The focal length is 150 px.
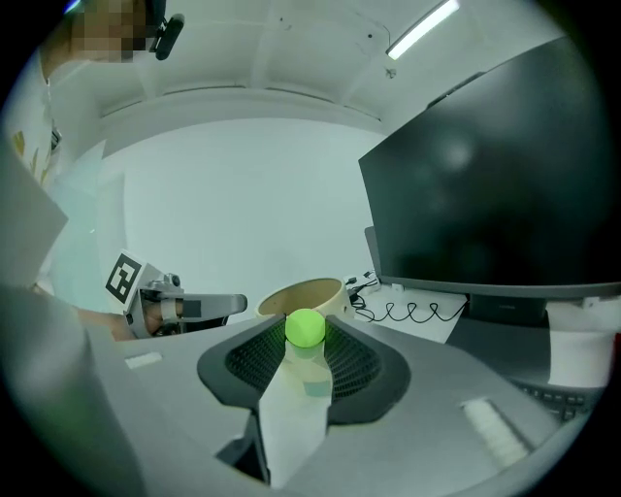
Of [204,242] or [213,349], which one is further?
[204,242]

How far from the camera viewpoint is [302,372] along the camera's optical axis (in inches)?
7.36

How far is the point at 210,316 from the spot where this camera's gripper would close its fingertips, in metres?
0.12

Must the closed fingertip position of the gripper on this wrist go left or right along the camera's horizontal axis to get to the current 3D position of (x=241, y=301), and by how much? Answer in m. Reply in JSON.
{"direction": "left", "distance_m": 0.078}

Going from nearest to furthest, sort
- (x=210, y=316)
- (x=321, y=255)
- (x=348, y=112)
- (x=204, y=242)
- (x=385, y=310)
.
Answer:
(x=210, y=316)
(x=385, y=310)
(x=204, y=242)
(x=321, y=255)
(x=348, y=112)

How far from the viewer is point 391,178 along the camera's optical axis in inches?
10.47

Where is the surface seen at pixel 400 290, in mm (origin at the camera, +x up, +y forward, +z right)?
(-164, 454, 322)

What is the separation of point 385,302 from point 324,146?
1.80 meters

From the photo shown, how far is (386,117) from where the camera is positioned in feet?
7.50

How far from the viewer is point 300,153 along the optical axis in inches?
56.81

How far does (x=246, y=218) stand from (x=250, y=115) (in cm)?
128.3

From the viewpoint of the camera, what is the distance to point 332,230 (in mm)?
1461

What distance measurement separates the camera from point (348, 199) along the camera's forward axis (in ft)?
5.21

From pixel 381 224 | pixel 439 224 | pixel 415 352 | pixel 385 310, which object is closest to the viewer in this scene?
pixel 415 352

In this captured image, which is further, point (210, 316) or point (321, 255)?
point (321, 255)

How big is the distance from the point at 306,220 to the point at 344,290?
1.18 m

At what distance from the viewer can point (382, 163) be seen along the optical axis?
0.902 feet

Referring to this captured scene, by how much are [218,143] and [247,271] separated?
50.82 inches

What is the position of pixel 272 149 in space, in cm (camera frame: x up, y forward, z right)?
(97.5, 133.7, -37.9)

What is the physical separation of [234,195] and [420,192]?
131.3 centimetres

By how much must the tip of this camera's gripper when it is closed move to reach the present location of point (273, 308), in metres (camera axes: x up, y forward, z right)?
(-0.086, 0.192, -0.071)

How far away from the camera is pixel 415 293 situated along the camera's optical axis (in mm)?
408

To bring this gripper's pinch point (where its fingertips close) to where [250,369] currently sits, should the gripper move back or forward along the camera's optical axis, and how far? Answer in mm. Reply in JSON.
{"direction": "back", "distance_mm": 44}

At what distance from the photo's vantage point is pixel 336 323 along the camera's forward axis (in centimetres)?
9.5

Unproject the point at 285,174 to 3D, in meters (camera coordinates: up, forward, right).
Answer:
(0.693, 1.356, -0.229)

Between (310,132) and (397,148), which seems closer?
(397,148)

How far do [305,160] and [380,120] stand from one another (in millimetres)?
2590
